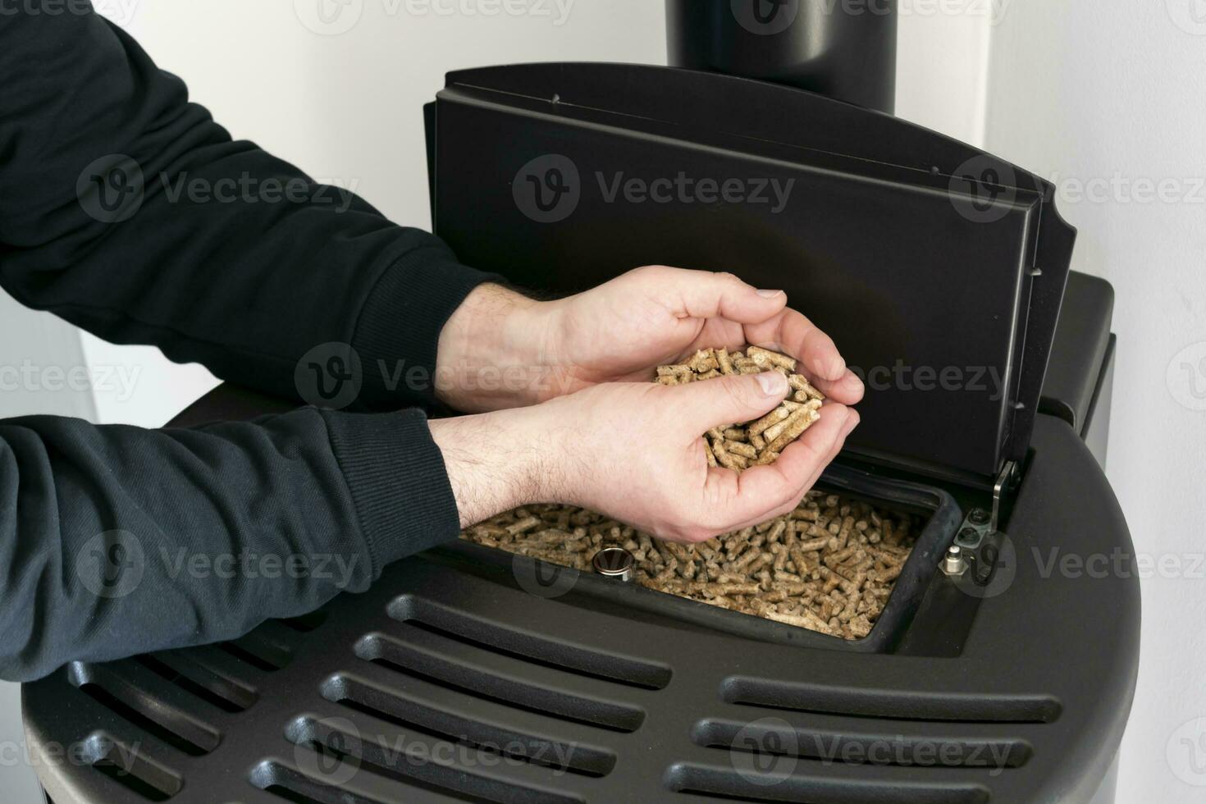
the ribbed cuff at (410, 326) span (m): 0.092
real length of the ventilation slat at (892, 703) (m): 0.146
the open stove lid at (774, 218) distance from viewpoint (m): 0.963
